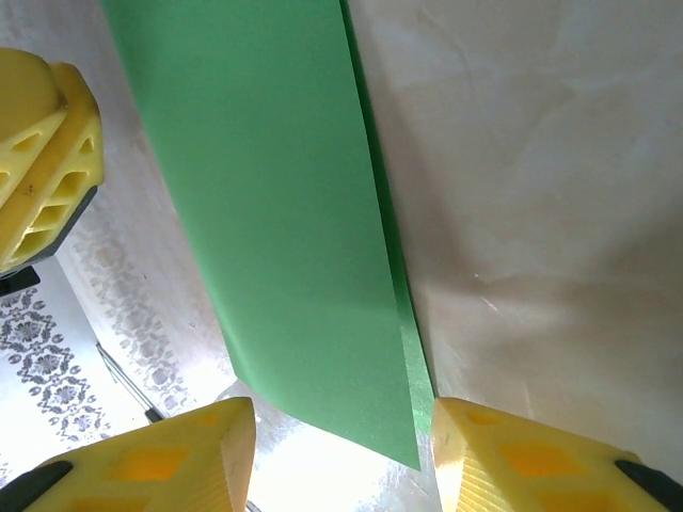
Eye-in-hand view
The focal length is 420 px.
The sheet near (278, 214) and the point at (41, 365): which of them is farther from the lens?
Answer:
The point at (41, 365)
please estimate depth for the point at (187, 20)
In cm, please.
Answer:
Around 11.1cm
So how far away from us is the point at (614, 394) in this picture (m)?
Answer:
Around 0.072m
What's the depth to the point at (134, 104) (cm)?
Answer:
Around 16.3cm
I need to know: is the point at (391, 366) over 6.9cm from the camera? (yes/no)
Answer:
Yes
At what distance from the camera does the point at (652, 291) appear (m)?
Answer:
Around 0.061m
